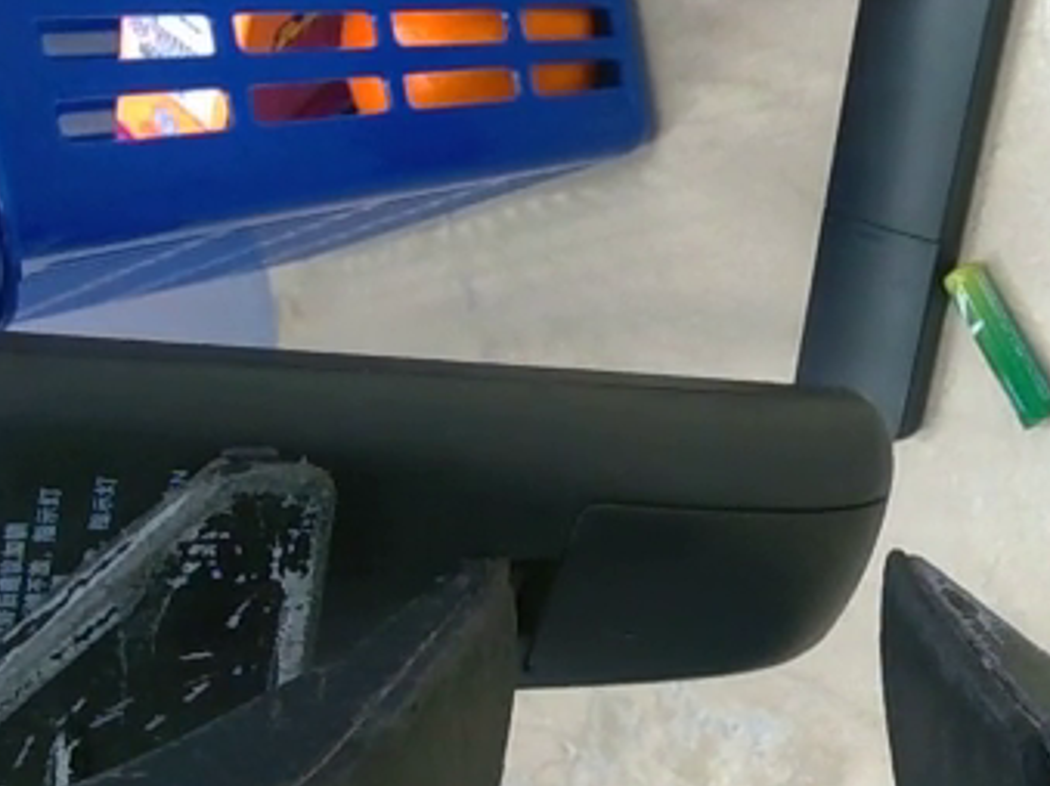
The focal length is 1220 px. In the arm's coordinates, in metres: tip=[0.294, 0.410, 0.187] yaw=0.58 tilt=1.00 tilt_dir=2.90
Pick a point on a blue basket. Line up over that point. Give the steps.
Blue basket: pixel (240, 140)
Where the gripper would land: (793, 551)
Offset right in the image ≈ -0.163 m
Offset up in the image ≈ 0.056 m
Image right, in the arm's axes = (cos(yaw), sin(yaw)) = (cos(0.58), sin(0.58)) = (0.836, 0.548)
Image up, in the arm's axes = (-sin(yaw), cos(yaw)) = (-0.548, 0.836)
Move = offset right × image right + offset up × image up = -0.163 × (0.836, 0.548) + 0.056 × (-0.548, 0.836) = (-0.167, -0.043) m
Goal = tip + move = (0.294, 0.410) + (-0.167, -0.043) = (0.127, 0.367) m
Length of the move = √((-0.167)² + (-0.043)²) = 0.172 m
Lined up already (within 0.02 m)? 0.172 ≥ 0.02, so no
